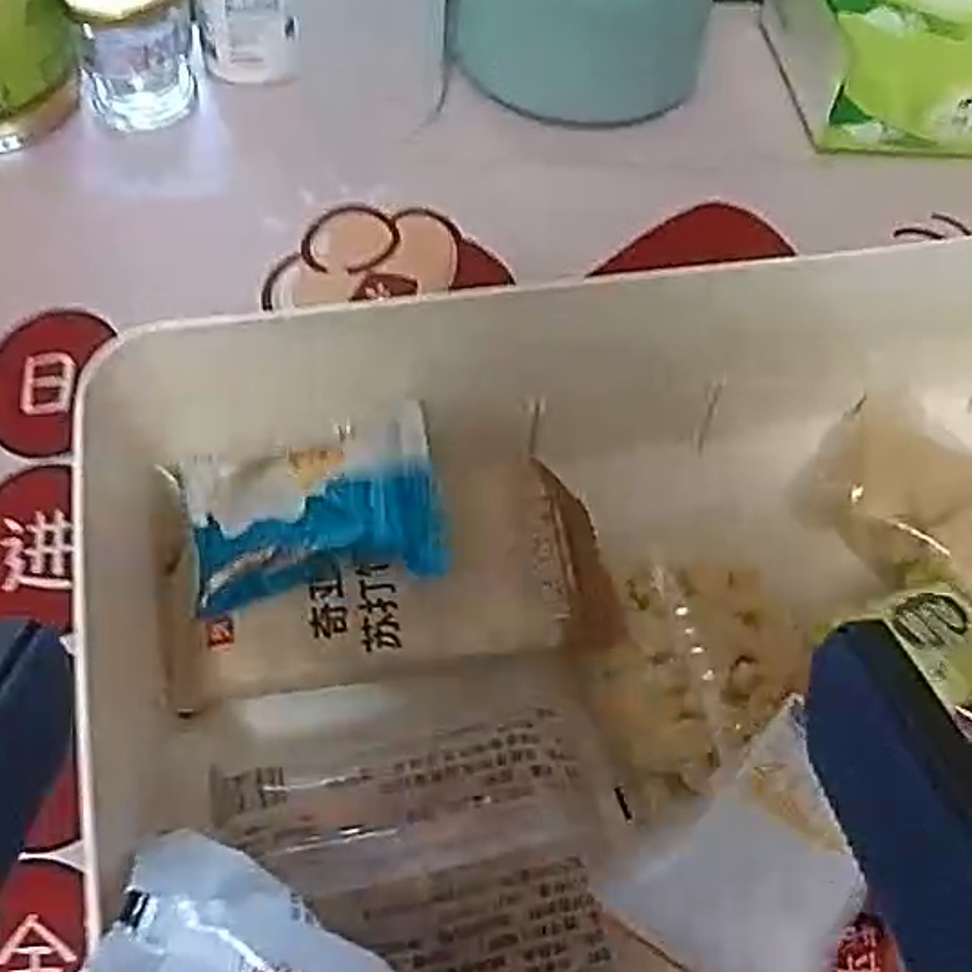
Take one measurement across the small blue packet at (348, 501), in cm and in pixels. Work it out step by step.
True size ≈ 7.2 cm
Edge pixels: (191, 531), (435, 486)
Size in the image = √((435 - 191)² + (531 - 486)²) = 248 px
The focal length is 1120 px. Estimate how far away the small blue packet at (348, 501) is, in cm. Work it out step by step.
Depth = focal length × true size / size in the image = 1120 × 7.2 / 248 = 32.5 cm
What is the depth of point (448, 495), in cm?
32.4
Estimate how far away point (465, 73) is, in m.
0.486
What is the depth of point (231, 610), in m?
0.311
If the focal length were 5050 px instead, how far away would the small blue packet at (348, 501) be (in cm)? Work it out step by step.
Depth = focal length × true size / size in the image = 5050 × 7.2 / 248 = 146.6 cm
